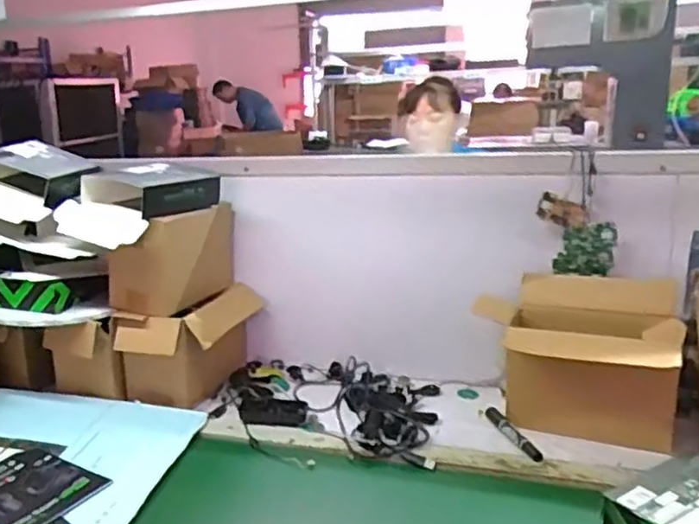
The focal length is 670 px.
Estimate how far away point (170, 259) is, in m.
1.127
